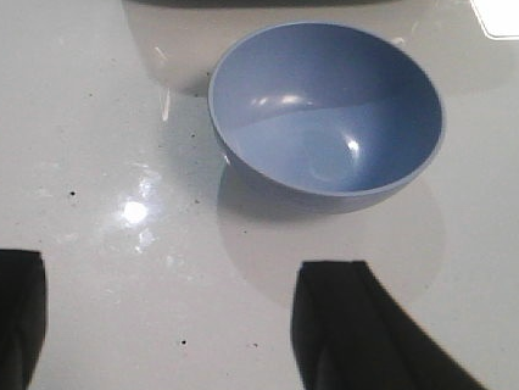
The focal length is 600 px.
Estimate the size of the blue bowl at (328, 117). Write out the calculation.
Actual size ≈ 13.1 cm
Opposite edges: (211, 79), (435, 152)
Size in the image = sqrt((435 - 211)^2 + (152 - 79)^2) = 236 px
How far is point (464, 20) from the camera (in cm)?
47.0
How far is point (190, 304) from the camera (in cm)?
33.2
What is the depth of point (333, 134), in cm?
39.9
